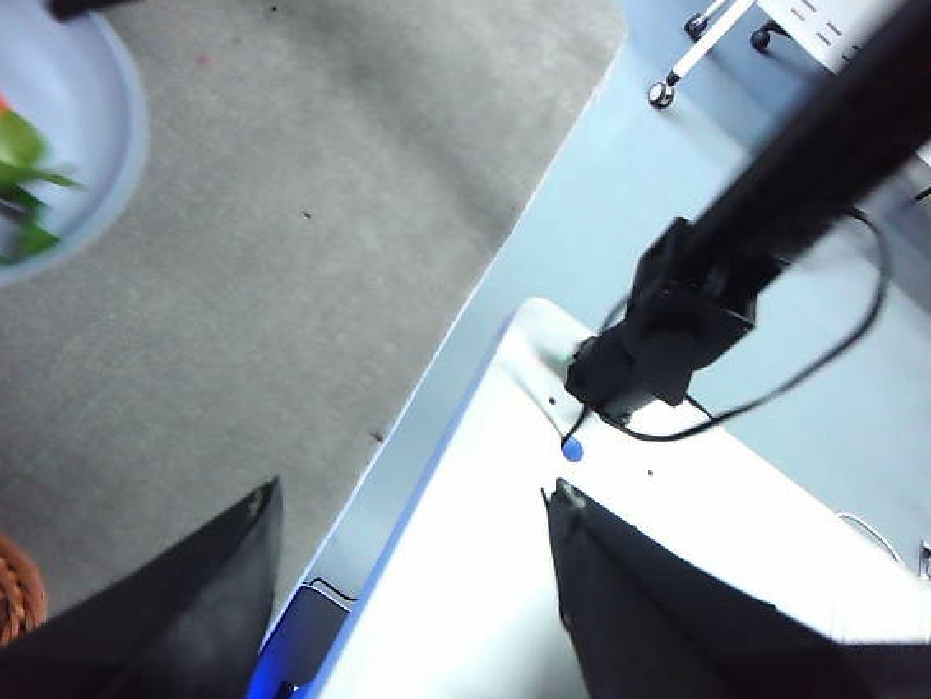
the plate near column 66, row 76 horizontal offset from tool tip (centimetres; use signs: + is right): -20.9
EE vertical move in image to aim at the plate: up
the plate depth along approach from fingertips (centimetres): 36.4
